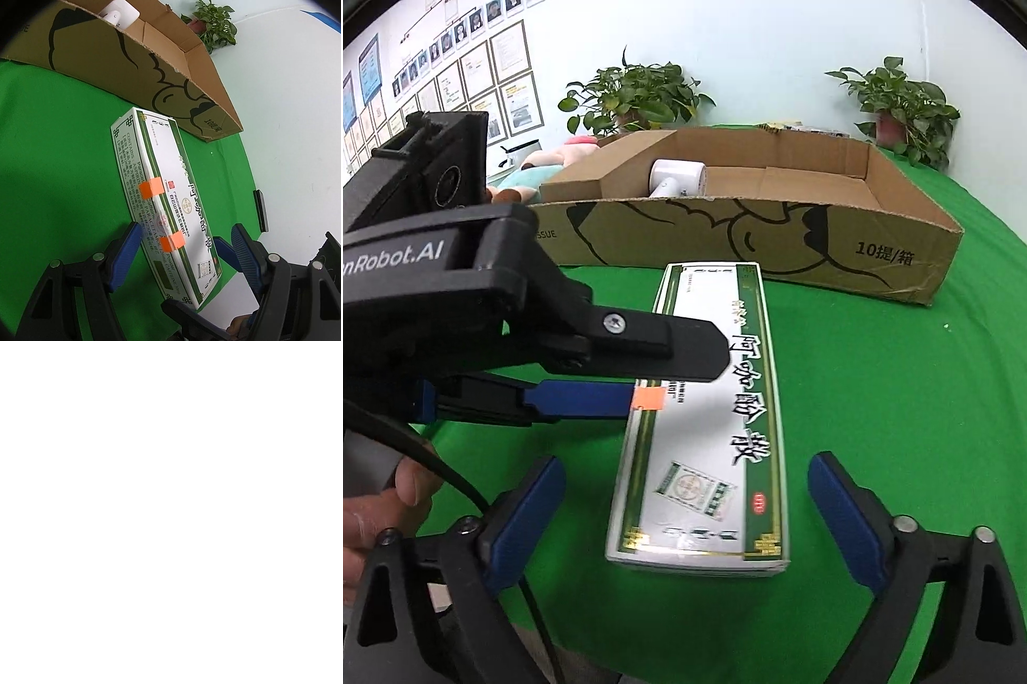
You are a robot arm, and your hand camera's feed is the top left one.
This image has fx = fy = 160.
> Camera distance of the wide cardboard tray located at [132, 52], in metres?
0.096 metres
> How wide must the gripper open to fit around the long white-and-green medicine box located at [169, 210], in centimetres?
6.4 centimetres
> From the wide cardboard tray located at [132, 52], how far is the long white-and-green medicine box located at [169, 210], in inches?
5.2 inches
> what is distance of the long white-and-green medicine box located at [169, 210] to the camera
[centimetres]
11.5 centimetres
